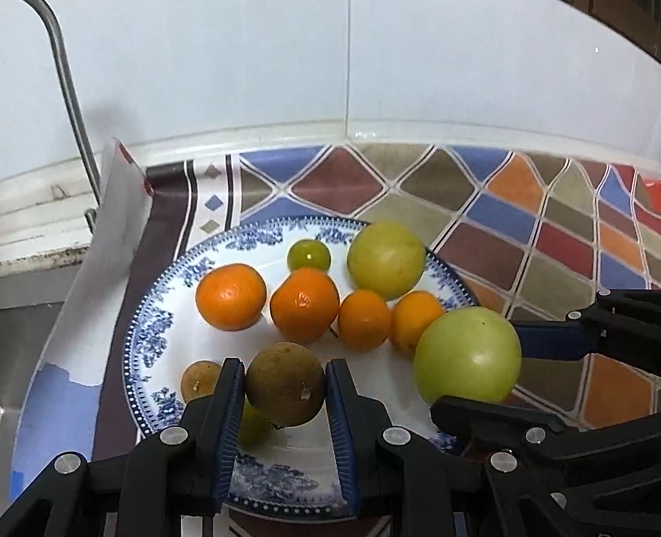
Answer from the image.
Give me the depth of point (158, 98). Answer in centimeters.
~27.8 cm

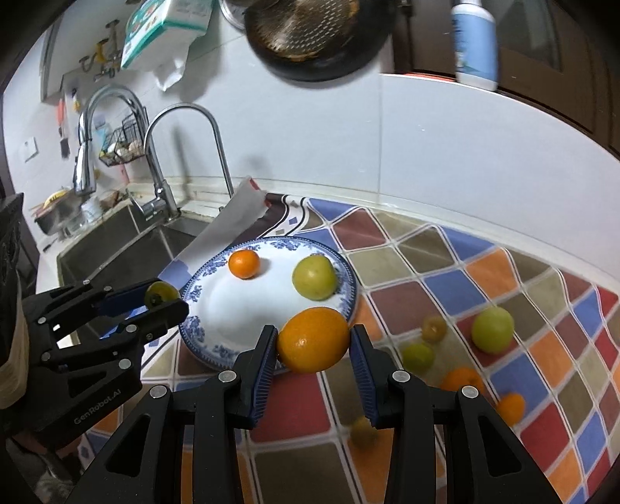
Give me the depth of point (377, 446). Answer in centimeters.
~15.0 cm

